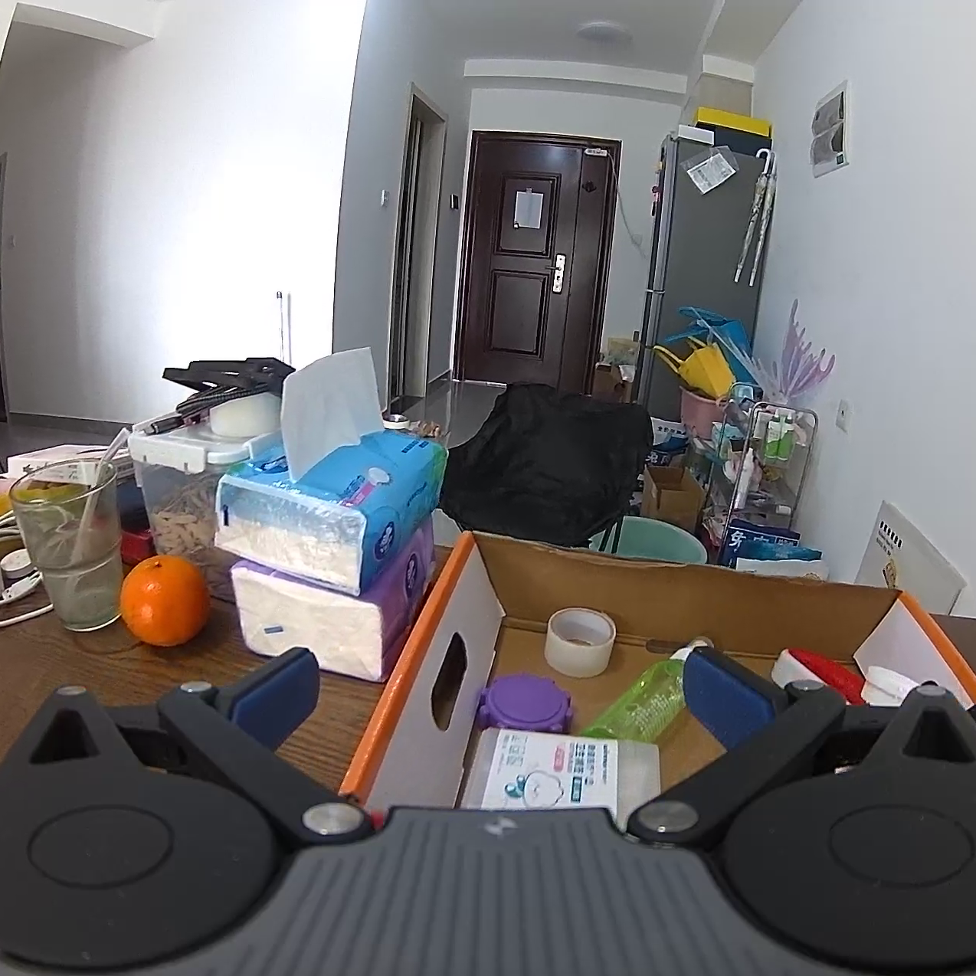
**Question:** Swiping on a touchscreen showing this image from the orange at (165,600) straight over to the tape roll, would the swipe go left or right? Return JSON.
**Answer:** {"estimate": "right"}

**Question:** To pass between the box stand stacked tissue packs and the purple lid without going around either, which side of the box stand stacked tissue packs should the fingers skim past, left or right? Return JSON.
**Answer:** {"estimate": "right"}

